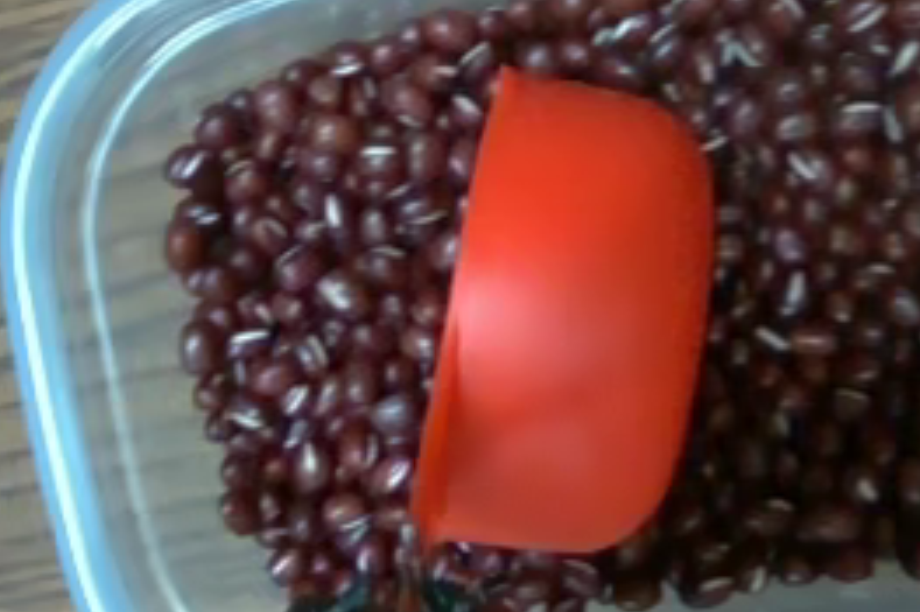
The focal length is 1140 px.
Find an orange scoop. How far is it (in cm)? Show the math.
Position in the image: (582, 264)
Edges: (532, 546), (619, 96)
Span in the image = √((619 − 532)² + (546 − 96)²) = 458 px
True span ≈ 5.7 cm
Depth = focal length × true span / span in the image = 1140 × 5.7 / 458 = 14.2 cm
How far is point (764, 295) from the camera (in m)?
0.163
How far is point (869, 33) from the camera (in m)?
0.158
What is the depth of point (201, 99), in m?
0.164
